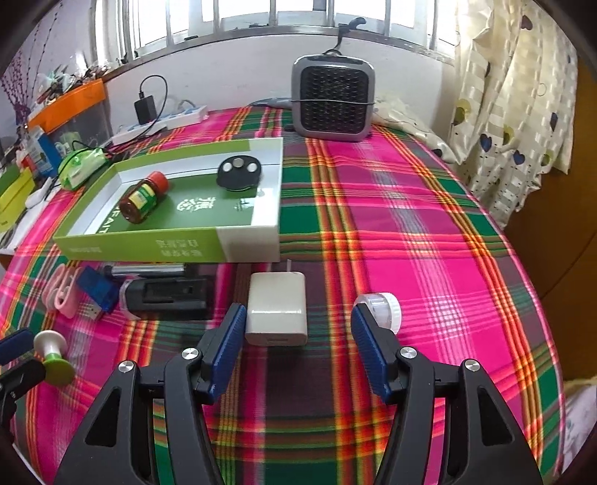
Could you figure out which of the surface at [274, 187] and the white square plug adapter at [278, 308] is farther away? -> The surface at [274, 187]
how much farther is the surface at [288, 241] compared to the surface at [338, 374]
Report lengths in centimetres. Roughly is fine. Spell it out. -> Six centimetres
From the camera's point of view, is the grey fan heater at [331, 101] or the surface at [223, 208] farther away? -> The grey fan heater at [331, 101]
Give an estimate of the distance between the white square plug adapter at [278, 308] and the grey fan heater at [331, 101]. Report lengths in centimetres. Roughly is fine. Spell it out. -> Twenty-eight centimetres
